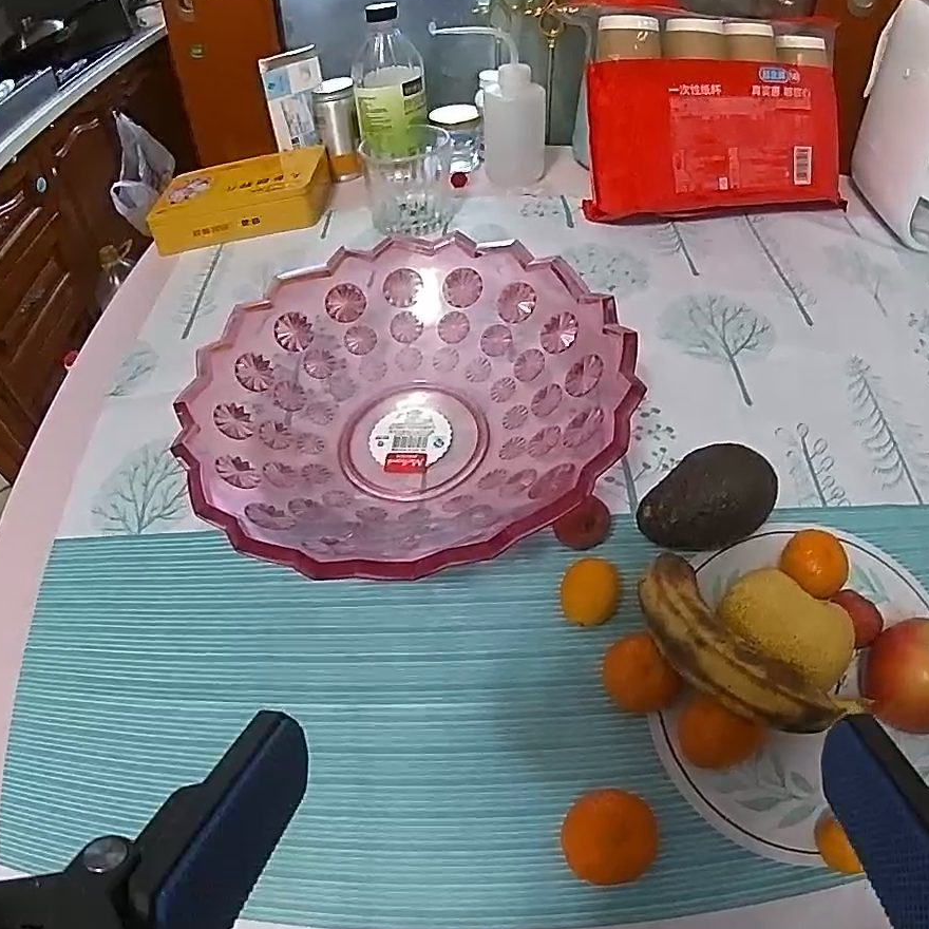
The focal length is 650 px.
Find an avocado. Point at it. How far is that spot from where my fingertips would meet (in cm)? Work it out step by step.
Where the fingertips would meet: at (555, 709), depth ≈ 13.1 cm
Avocado: at (716, 497), depth ≈ 34.6 cm
Ahead = object depth - fingertip depth = 34.6 - 13.1 = 21.5 cm
Right of the fingertips ≈ 8.7 cm
Down from the fingertips ≈ -5.8 cm
Straight-line distance = sqrt(ahead^2 + right^2 + down^2) = sqrt(21.5^2 + 8.7^2 + (-5.8)^2) = 23.9 cm
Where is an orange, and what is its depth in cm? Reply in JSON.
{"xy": [610, 836], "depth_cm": 26.2}
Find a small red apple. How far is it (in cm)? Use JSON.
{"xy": [921, 679], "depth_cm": 28.7}
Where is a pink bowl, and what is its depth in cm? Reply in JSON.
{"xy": [411, 406], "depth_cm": 42.7}
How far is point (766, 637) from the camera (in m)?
0.29
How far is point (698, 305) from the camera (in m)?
0.50
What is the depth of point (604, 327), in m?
0.39
